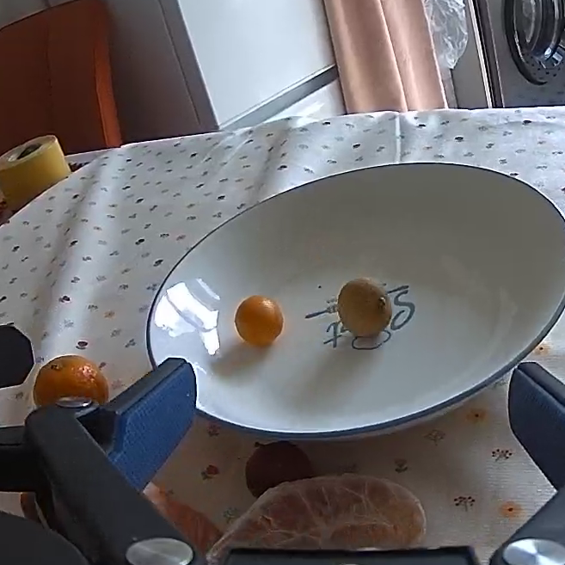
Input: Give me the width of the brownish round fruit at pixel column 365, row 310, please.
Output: Roughly 1.1 inches
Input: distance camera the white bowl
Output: Roughly 13.1 inches
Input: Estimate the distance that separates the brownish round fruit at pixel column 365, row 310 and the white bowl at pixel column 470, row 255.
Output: Roughly 2.7 inches
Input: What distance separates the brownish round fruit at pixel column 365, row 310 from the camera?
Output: Roughly 11.7 inches
